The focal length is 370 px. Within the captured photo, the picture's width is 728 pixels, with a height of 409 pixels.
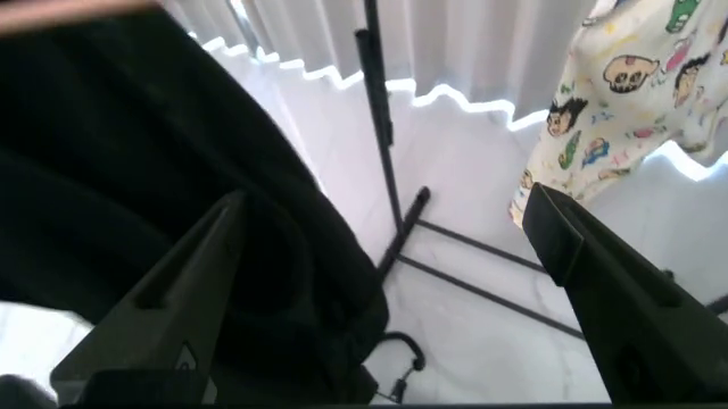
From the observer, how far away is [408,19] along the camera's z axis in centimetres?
123.6

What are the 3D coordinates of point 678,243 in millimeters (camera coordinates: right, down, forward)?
(902, 113, 1023)

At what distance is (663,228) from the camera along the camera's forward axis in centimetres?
105.2

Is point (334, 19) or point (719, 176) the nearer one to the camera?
point (719, 176)

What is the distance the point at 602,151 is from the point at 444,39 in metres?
0.905

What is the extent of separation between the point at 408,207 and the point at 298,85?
808 mm

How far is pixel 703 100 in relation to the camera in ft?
1.465

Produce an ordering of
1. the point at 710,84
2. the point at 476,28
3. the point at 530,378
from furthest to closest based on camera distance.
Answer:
the point at 476,28
the point at 530,378
the point at 710,84

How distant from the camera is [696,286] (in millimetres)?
955

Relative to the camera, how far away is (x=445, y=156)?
4.333 ft

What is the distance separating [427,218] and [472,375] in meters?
0.484

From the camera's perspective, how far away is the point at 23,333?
4.047 ft

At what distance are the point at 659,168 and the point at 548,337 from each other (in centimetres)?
66.8

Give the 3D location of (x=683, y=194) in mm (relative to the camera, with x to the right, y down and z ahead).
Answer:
(971, -27, 1086)

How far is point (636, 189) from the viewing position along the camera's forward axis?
112.9cm

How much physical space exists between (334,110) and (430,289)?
2.764 feet

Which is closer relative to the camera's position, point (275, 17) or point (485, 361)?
point (485, 361)

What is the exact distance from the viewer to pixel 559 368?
3.047 feet

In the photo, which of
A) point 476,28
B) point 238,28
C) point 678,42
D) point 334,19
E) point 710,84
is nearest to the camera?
point 678,42

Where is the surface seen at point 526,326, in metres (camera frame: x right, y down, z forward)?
(0.451, 0.335, 0.994)

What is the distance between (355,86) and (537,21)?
2.507ft

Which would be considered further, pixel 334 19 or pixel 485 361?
pixel 334 19

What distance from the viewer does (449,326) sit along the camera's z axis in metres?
1.029
